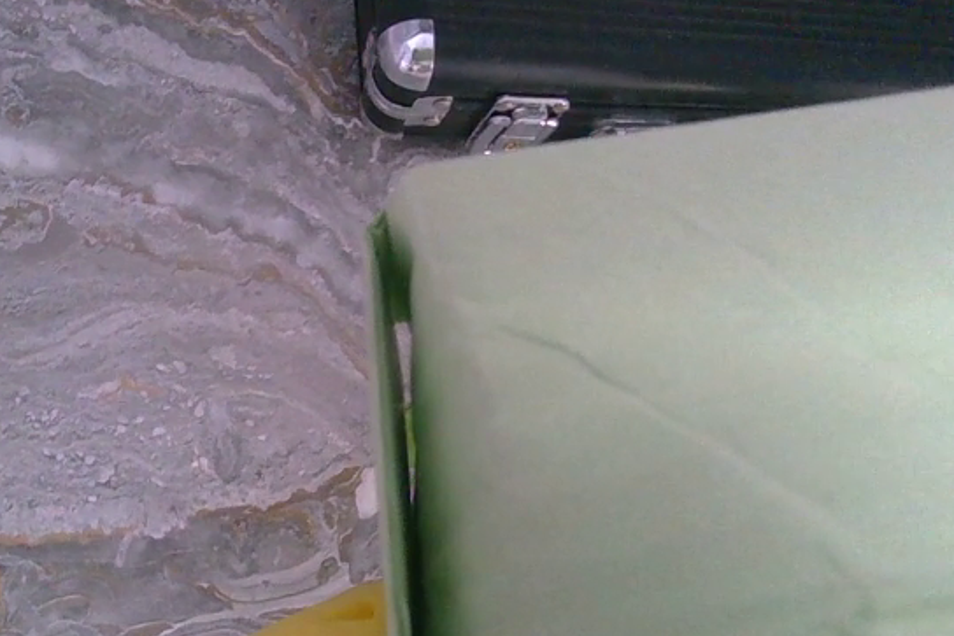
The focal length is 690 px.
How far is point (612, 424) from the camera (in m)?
0.071
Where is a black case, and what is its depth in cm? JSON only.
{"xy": [497, 42], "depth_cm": 21.2}
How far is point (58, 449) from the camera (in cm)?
23.6
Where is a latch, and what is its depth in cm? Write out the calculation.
Position in the image: (519, 121)
Endpoints: (479, 125), (558, 125)
Span in pixels = 558 − 479 = 79 px
Real span ≈ 2.7 cm
Depth = focal length × real span / span in pixels = 690 × 2.7 / 79 = 23.6 cm
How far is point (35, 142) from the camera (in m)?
0.243
